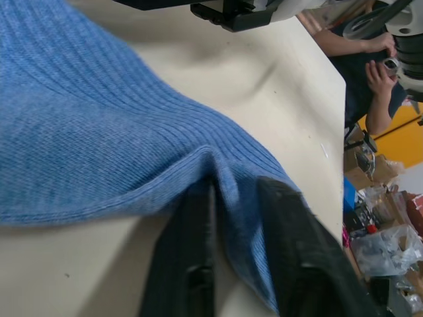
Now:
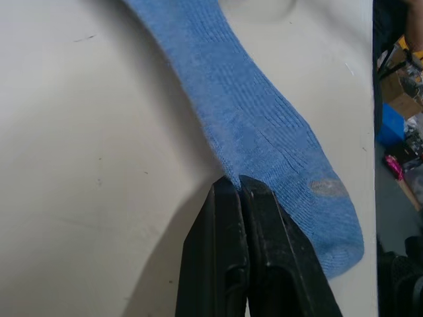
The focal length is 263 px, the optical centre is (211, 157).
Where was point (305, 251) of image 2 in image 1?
on the gripper
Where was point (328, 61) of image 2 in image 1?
[307, 139]
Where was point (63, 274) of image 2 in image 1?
out of view
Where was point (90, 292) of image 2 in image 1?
out of view
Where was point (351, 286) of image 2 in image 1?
out of view
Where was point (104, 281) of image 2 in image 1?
out of view
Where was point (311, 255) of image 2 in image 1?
on the gripper
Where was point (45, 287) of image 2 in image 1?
out of view
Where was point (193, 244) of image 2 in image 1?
on the gripper
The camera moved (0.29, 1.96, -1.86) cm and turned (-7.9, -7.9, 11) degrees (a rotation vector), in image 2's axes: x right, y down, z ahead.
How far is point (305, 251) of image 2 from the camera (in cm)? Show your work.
In image 1: it moves with the camera, so can't triangulate
Depth ~ 6.2 cm
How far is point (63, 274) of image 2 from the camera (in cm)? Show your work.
In image 1: out of view, so can't triangulate
Depth ~ 6.7 cm
